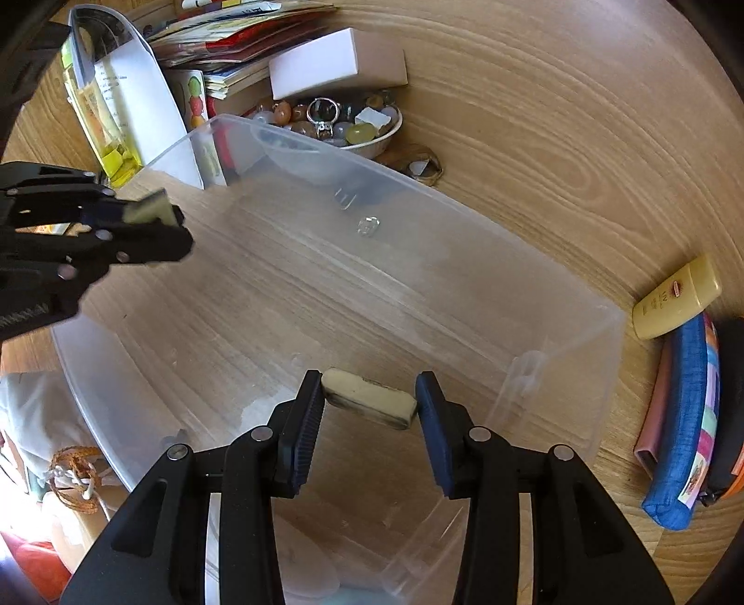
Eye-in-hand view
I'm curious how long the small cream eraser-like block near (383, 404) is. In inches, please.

The longest measurement of the small cream eraser-like block near (383, 404) is around 1.5 in.

